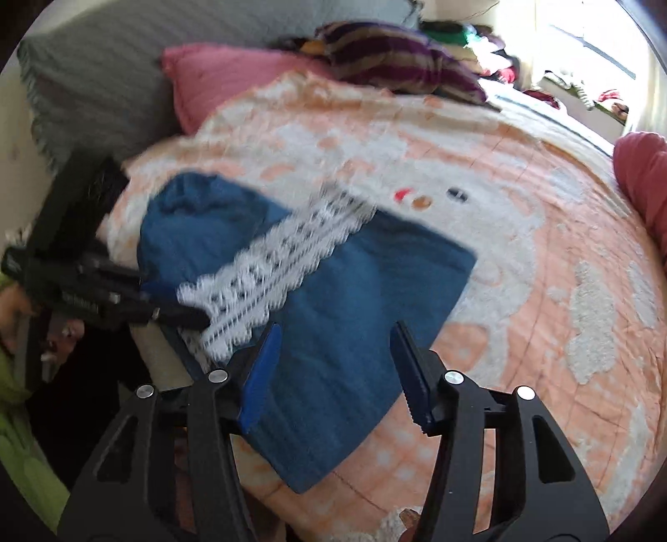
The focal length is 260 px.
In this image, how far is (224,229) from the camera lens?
262mm

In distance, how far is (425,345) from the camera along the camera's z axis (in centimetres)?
17.0

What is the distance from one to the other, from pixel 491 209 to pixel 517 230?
0.150 ft

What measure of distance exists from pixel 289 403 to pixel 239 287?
0.101 m

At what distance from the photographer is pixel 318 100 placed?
545 mm

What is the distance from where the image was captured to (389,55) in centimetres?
53.3

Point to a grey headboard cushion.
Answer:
(91,84)

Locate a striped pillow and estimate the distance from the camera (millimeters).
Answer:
[396,54], 531 millimeters

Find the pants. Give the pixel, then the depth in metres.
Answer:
[354,300], 0.191 metres

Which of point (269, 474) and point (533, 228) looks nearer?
point (269, 474)

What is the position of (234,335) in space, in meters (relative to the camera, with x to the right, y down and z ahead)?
(-0.072, 0.051, 0.176)

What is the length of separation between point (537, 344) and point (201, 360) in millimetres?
281

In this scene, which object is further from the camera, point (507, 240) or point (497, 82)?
point (497, 82)

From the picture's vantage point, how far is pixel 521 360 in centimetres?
16.1

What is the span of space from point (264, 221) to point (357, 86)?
22.48 inches

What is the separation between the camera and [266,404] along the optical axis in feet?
0.458

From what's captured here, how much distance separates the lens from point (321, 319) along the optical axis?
18.1 centimetres

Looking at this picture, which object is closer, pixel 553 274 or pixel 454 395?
pixel 454 395

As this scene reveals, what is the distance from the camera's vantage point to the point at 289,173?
1.193ft

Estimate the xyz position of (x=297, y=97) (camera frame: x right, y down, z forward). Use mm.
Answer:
(-90, -430, 547)

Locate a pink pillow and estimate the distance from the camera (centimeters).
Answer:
(217,79), 47.9 centimeters
